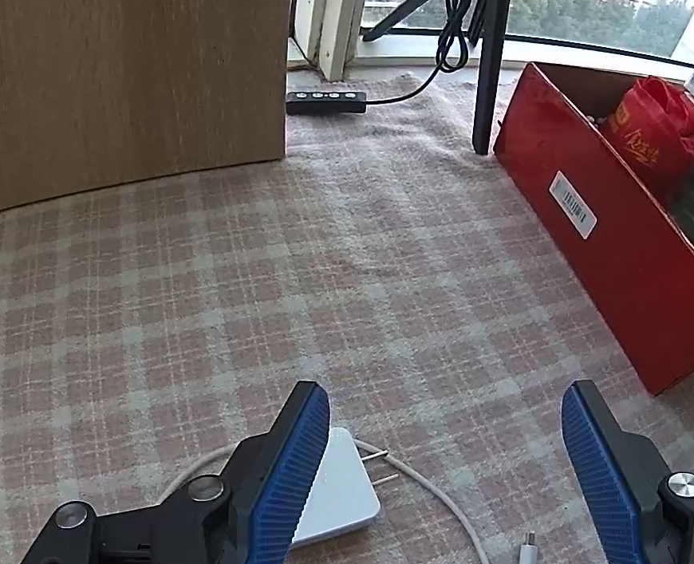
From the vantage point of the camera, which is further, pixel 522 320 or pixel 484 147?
pixel 484 147

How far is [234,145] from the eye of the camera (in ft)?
1.06

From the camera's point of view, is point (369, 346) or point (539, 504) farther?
point (369, 346)

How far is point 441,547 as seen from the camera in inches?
7.74

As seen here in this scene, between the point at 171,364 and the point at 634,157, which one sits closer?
the point at 171,364

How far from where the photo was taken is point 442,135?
0.38 meters

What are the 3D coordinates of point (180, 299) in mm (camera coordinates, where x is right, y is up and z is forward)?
(-93, -10, 264)

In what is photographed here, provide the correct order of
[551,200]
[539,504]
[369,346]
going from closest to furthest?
[539,504] < [369,346] < [551,200]

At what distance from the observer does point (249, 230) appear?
30.0 cm

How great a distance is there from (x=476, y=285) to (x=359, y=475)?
0.15 meters

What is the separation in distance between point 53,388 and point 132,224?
115 mm

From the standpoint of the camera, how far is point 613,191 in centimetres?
25.7

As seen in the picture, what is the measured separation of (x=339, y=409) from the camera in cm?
23.6

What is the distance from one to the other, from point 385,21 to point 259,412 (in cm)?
35.5

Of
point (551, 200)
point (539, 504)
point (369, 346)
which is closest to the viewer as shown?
point (539, 504)

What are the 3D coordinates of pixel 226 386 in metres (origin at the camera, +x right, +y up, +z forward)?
(-0.061, -0.051, 0.237)

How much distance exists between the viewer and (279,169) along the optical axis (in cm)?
33.6

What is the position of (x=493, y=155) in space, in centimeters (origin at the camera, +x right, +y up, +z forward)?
(11.6, 10.2, 37.6)

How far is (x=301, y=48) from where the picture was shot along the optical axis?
16.26 inches

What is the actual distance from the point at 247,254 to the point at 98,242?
3.88 inches

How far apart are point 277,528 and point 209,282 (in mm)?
207

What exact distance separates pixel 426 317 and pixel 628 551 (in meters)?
0.21

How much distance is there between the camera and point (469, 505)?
0.21 metres
